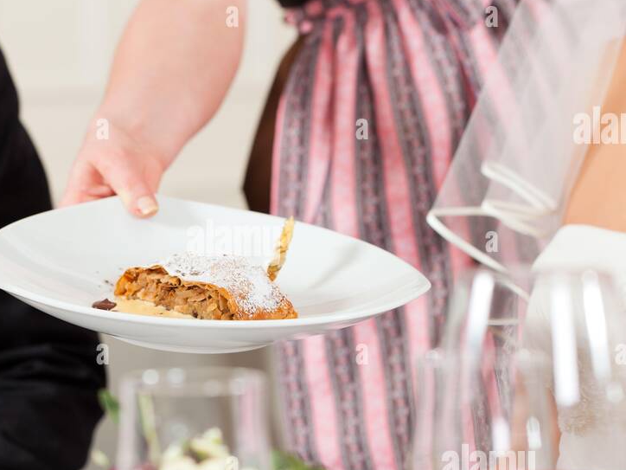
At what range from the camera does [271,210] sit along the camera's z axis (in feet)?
7.07

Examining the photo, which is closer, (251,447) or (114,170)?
(251,447)

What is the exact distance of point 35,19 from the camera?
3.70 m

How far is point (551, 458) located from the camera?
1.93 ft

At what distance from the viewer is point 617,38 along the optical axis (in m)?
1.64

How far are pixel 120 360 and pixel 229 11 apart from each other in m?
1.97

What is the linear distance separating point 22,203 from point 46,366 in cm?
30

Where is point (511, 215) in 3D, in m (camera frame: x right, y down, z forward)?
(0.28, -0.03, 1.64)

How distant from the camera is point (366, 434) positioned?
2.07m

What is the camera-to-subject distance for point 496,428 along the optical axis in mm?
582

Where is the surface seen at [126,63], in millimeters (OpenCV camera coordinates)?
(-241, -221, 1481)

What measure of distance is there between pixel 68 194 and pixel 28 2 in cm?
260

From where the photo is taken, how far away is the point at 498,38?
79.4 inches

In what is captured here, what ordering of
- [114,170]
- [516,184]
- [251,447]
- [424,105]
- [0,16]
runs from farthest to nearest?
[0,16]
[424,105]
[516,184]
[114,170]
[251,447]

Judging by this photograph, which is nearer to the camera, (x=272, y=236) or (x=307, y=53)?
(x=272, y=236)

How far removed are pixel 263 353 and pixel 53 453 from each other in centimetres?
166

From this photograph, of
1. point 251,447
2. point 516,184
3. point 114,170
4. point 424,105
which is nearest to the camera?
point 251,447

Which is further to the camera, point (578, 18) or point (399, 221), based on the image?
point (399, 221)

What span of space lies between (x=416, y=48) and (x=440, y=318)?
0.46 metres

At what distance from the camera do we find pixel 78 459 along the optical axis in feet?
5.87

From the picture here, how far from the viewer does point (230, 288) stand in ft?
3.68

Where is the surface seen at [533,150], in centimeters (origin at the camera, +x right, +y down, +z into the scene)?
(30, -12, 163)

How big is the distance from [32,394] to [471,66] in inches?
36.1
